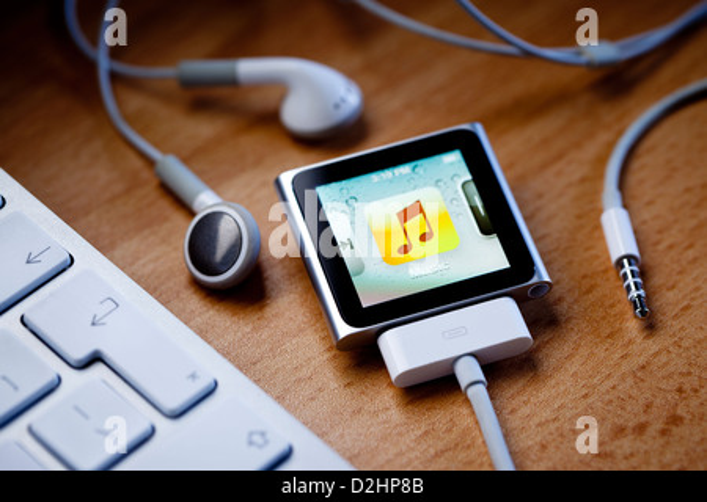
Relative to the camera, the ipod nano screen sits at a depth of 197 millimeters.
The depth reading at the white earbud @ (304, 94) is 224 millimeters.
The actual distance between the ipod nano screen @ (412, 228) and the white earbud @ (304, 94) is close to 44 millimeters.
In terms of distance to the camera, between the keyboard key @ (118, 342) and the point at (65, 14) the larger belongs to the point at (65, 14).
